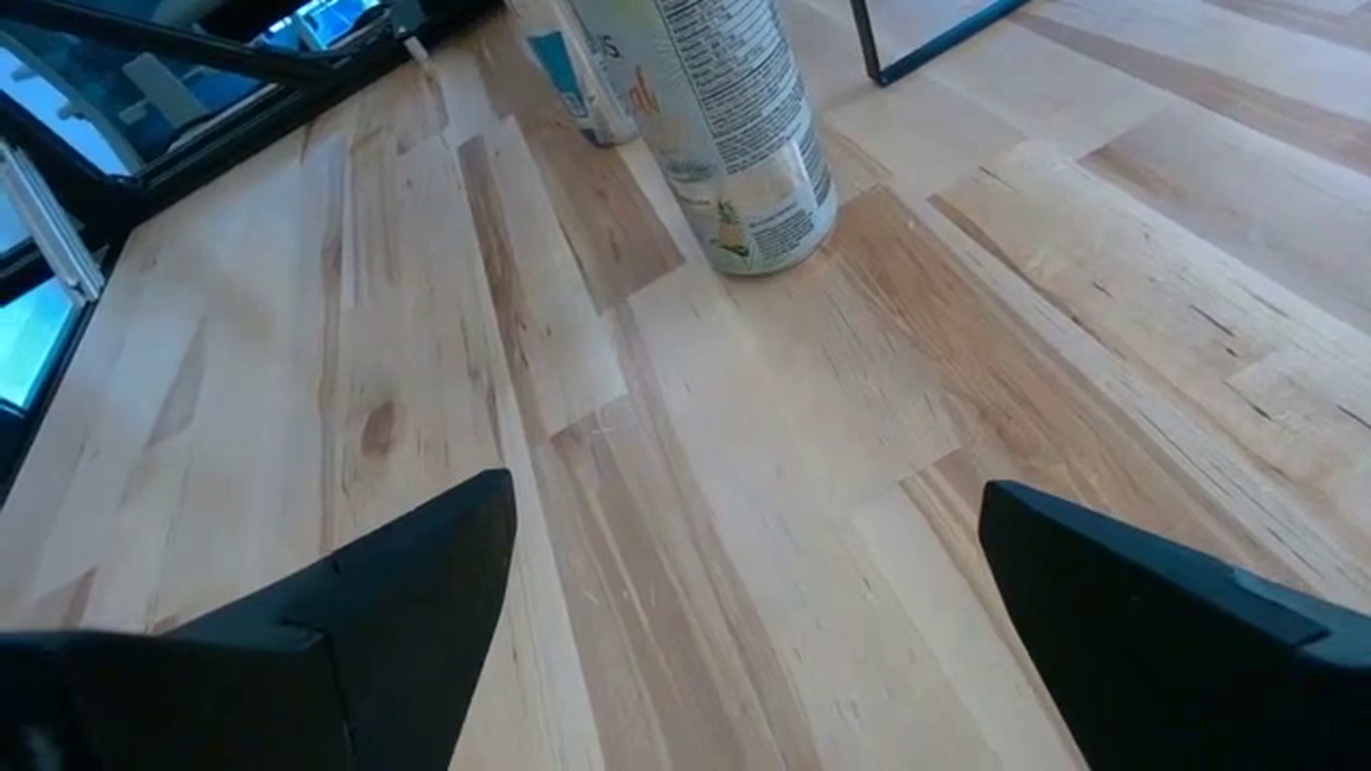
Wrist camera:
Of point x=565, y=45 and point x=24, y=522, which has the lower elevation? point x=24, y=522
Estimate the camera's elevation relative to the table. 0.18 m
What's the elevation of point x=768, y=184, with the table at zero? 0.04 m
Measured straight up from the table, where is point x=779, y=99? 0.06 m
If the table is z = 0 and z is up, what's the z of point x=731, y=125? 0.07 m
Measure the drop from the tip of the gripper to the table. 0.09 m
